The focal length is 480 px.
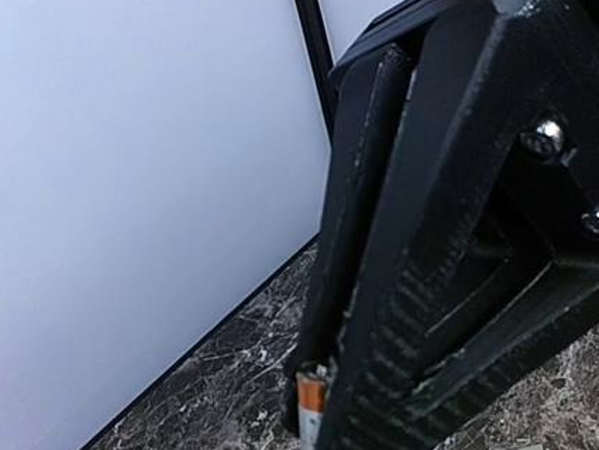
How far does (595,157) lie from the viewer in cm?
6.8

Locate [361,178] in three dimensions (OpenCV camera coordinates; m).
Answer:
(0.011, -0.008, 0.088)

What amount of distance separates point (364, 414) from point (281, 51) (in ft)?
2.608

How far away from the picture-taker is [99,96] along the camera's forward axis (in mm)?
555

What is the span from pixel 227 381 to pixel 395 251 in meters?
0.566

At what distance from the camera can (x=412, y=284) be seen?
6.7 centimetres

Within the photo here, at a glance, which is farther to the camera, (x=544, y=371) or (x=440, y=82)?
(x=544, y=371)

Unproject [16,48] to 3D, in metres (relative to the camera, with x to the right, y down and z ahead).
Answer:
(-0.324, -0.200, 0.462)

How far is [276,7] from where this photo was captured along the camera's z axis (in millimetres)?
777

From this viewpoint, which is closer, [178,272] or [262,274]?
[178,272]

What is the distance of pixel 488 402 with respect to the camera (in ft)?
0.250

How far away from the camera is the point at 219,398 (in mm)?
566

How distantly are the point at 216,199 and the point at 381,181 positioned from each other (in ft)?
2.122

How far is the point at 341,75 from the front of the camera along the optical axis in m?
0.114

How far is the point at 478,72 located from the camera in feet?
0.201

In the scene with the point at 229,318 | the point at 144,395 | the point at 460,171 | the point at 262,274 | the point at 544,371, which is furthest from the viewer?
the point at 262,274

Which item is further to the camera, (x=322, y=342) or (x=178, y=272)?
(x=178, y=272)

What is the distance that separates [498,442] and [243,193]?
1.708 ft

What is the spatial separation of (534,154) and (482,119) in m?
0.015

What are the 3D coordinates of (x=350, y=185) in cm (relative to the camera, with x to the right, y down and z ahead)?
(0.9, -0.7, 8.8)

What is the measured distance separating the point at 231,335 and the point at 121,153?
0.294m

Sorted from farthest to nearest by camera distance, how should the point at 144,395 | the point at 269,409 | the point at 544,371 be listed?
the point at 144,395, the point at 269,409, the point at 544,371

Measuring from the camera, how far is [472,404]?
0.247 ft
